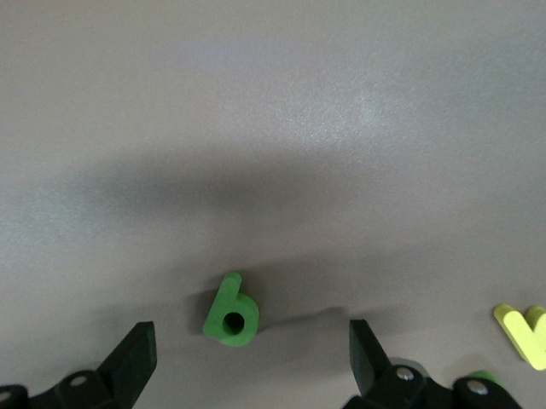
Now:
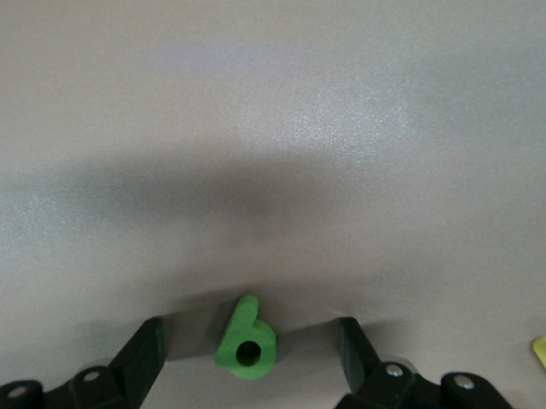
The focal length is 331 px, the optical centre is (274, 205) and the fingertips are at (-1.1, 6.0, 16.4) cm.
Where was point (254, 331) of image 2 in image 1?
[238, 303]
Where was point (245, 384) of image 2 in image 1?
[232, 352]
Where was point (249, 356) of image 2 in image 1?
[234, 326]
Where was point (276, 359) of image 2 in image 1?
[259, 328]
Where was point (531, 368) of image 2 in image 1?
[492, 333]
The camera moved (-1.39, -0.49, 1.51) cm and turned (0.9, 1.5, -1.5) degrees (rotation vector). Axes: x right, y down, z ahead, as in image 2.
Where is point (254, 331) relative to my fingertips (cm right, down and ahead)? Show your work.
Same point in image 1: (238, 303)
Lens distortion: small
Corrected for the turn = (238, 303) rotated by (-0.9, -1.5, 1.5) degrees = (226, 308)
Disparity in x = 226 - 254 = -28 px
Pixels from centre = 226 - 274 = -48 px
Depth = (focal length · move right - pixels from centre · move ahead) / disparity = (331 · (-1.39) - (-48) · 1.51) / (-28) = (-460.09 - (-72.48)) / (-28) = -387.61 / (-28) = 13.8 cm
Right of the camera = (x - centre x) · depth / focal length = (254 - 274) · 13.8 / 331 = -0.8 cm
Down from the camera = (y - centre y) · depth / focal length = (331 - 205) · 13.8 / 331 = 5.3 cm
From the fingertips = (right, down, depth) - fingertips = (-0.8, 5.3, 13.8) - (-1.1, 6.0, 16.4) = (0.3, -0.7, -2.6) cm
Would the fingertips close on that exact spot? yes
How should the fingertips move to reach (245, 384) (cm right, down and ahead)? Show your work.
Same point in image 1: (232, 352)
Lens distortion: small
Corrected for the turn = (232, 352) rotated by (-0.9, -1.5, 1.5) degrees = (219, 358)
Disparity in x = 219 - 245 = -26 px
Pixels from centre = 219 - 274 = -55 px
Depth = (focal length · move right - pixels from centre · move ahead) / disparity = (331 · (-1.39) - (-55) · 1.51) / (-26) = (-460.09 - (-83.05)) / (-26) = -377.04 / (-26) = 14.5 cm
Right of the camera = (x - centre x) · depth / focal length = (245 - 274) · 14.5 / 331 = -1.3 cm
Down from the camera = (y - centre y) · depth / focal length = (384 - 205) · 14.5 / 331 = 7.8 cm
From the fingertips = (right, down, depth) - fingertips = (-1.3, 7.8, 14.5) - (-1.1, 6.0, 16.4) = (-0.2, 1.8, -1.9) cm
Would the fingertips close on that exact spot? maybe
